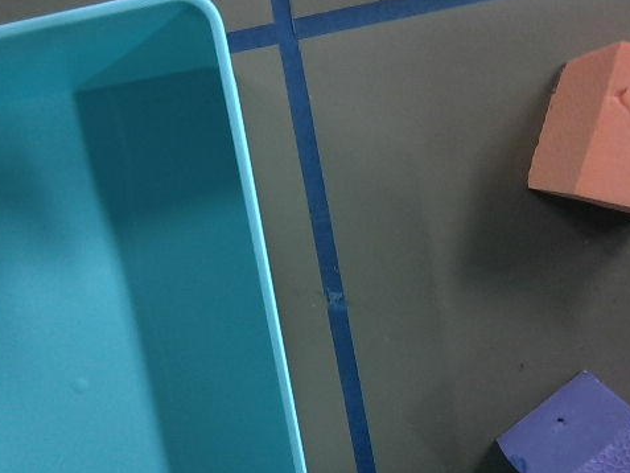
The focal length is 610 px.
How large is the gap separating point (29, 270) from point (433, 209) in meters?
0.212

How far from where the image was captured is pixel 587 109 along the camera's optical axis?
0.265 metres

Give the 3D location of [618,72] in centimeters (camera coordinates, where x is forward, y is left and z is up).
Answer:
(25.0, -11.9, 6.4)

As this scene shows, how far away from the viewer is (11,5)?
29.6cm

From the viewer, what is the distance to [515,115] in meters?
0.307

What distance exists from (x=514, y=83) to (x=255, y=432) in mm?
223

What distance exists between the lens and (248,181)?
0.696ft

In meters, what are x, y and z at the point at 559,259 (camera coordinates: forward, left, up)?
(0.319, -0.123, -0.012)

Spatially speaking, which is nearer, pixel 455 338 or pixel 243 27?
pixel 243 27

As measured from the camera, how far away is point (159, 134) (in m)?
0.305

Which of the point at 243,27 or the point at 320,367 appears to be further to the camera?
the point at 320,367

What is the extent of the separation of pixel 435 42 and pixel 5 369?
0.919 ft

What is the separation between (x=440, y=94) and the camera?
30.6 cm

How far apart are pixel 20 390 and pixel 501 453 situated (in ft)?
0.865

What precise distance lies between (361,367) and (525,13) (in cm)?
19.2

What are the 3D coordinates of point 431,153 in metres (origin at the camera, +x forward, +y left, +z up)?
(0.310, -0.057, 0.041)

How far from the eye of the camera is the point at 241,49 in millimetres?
301

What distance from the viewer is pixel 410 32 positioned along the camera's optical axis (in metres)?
0.301

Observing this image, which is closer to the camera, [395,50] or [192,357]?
[395,50]

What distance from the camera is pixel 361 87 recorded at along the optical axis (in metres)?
0.305

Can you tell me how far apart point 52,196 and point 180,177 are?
2.65 inches
